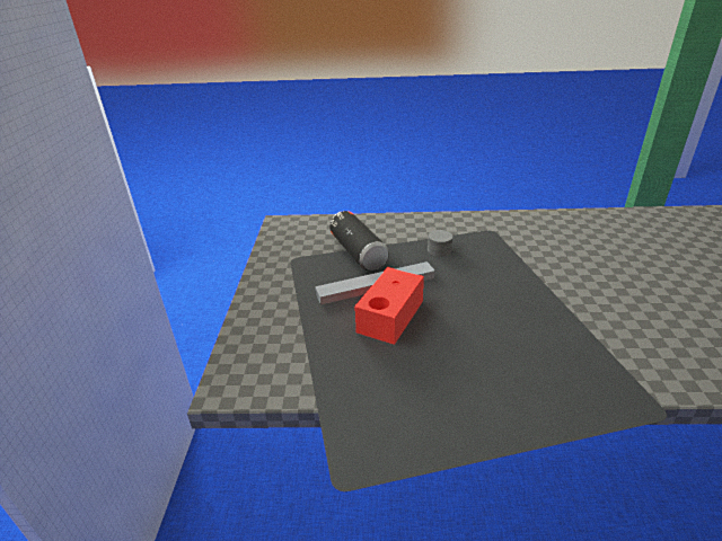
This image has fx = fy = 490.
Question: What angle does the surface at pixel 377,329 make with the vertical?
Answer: 0 deg

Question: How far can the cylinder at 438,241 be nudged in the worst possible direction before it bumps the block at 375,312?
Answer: 128 mm

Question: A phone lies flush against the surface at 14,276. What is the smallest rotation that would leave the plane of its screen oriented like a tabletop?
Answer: 90 deg

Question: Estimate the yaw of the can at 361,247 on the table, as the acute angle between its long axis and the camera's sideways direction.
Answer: 65 deg

